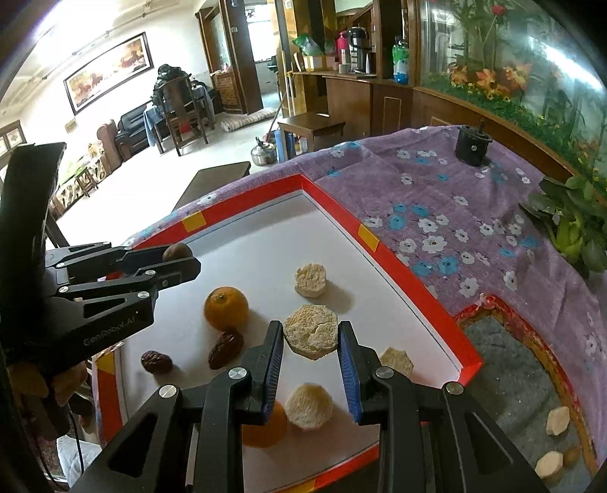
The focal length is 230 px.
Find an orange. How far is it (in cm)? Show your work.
Location: (226, 305)
Edge pixels: (226, 286), (226, 331)
Size in the image = 331 - 286 = 45 px
True size ~ 3.1 cm
Depth = focal length * true size / size in the image = 230 * 3.1 / 45 = 15.8 cm
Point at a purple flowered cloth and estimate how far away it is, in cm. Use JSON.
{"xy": [452, 220], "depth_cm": 22.9}
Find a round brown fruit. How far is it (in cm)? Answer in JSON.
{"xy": [178, 250], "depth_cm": 16.5}
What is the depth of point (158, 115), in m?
2.145
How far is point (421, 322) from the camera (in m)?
0.158
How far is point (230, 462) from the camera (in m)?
0.040
